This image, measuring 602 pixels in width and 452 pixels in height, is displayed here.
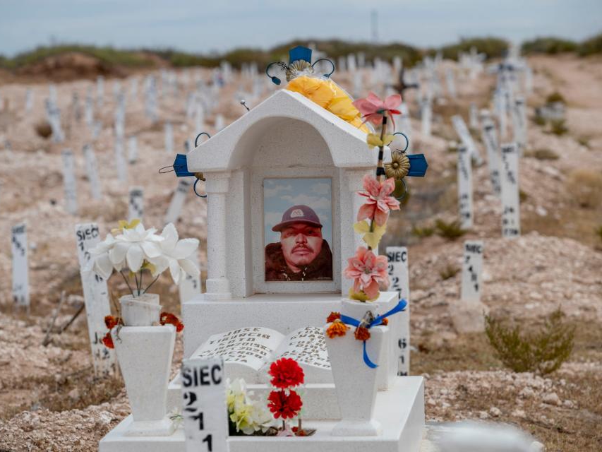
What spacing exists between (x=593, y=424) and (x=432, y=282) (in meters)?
5.72

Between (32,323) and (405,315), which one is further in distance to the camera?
(32,323)

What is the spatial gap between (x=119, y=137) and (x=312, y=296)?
1362 centimetres

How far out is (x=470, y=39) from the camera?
180 ft

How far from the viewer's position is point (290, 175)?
6222 mm

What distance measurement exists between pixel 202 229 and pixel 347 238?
9.62 m

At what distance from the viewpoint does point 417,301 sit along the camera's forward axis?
454 inches

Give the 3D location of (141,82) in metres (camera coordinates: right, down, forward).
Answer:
(-6.48, -5.81, 35.12)

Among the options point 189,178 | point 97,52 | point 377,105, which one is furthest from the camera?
point 97,52

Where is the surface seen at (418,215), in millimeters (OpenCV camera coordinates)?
(2212, -205, 16305)

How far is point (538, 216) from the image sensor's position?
608 inches

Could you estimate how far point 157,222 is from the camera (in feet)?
51.2

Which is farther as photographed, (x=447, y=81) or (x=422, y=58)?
(x=422, y=58)

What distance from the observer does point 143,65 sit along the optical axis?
146 ft

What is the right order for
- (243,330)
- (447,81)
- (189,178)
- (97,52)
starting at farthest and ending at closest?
(97,52) → (447,81) → (189,178) → (243,330)

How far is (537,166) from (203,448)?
624 inches

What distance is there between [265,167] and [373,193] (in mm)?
1689

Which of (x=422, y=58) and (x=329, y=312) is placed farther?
(x=422, y=58)

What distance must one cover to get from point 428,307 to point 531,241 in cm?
284

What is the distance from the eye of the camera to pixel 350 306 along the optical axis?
4665mm

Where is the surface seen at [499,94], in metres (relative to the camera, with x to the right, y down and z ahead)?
(5.69, -3.77, 24.94)

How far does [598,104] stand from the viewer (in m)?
33.0

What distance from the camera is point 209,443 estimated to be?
4052mm
